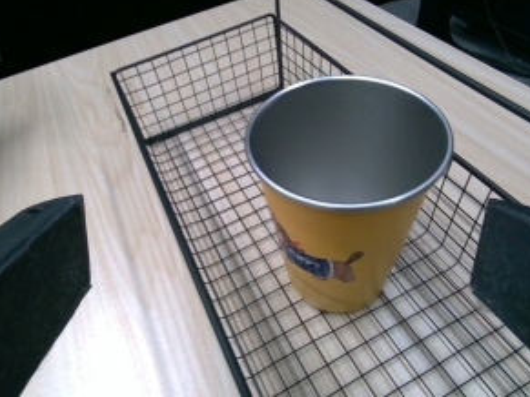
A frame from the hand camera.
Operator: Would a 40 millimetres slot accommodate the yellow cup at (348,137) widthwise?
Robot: No
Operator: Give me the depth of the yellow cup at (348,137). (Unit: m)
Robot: 0.219 metres
